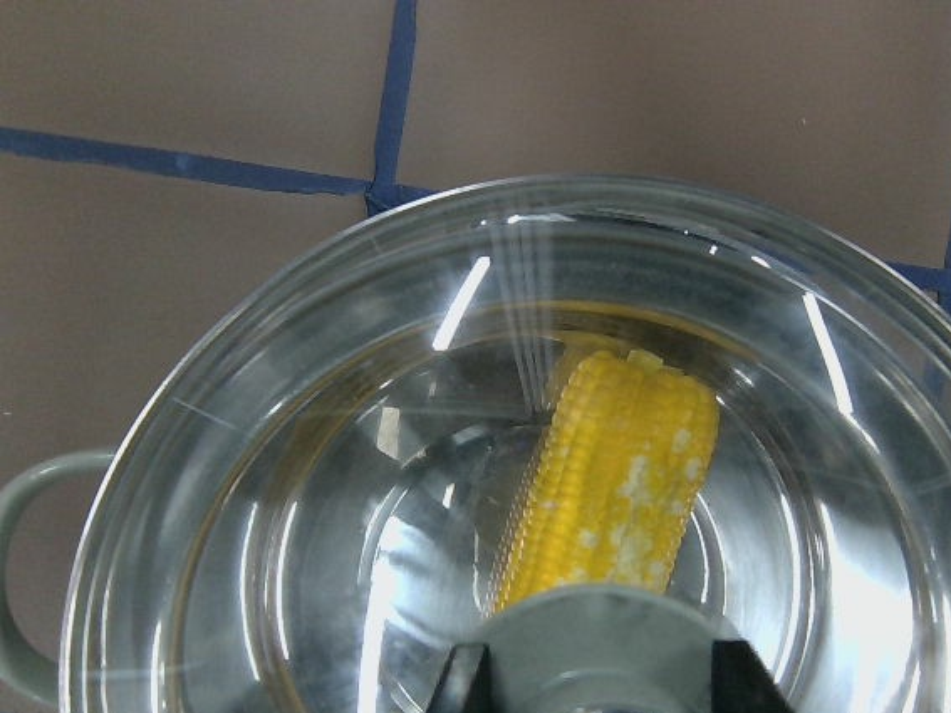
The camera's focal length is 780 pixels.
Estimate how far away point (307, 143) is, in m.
0.310
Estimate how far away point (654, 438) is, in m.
0.231
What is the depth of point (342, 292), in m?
0.190
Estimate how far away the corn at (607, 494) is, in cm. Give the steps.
True span ≈ 4.9 cm
Opposite edges: (536, 469), (685, 521)
Apparent span = sqrt((685 - 536)^2 + (521 - 469)^2) = 158 px
Depth = focal length * true span / apparent span = 780 * 4.9 / 158 = 24.2 cm
